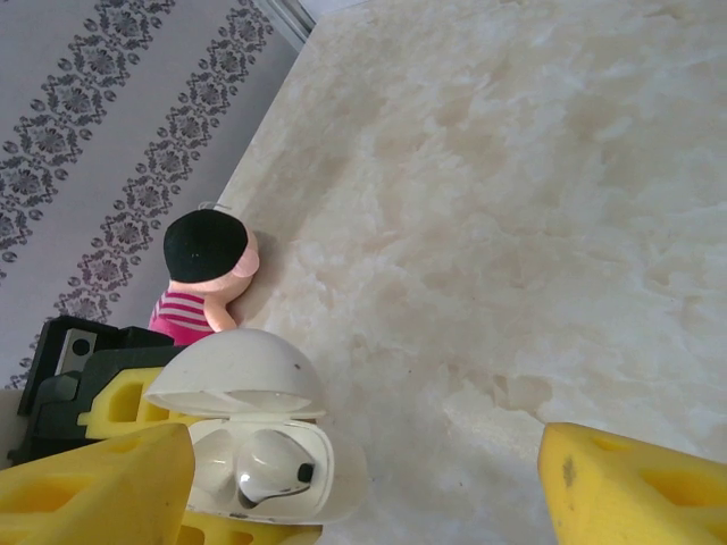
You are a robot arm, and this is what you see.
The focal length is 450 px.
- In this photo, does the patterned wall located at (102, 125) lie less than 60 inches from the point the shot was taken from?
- yep
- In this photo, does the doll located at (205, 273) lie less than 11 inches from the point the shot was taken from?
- nope
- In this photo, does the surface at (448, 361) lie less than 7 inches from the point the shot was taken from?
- nope
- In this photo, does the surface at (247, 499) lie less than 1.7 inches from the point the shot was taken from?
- nope
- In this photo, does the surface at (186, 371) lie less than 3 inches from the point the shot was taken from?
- nope
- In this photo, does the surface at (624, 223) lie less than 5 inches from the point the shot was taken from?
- nope
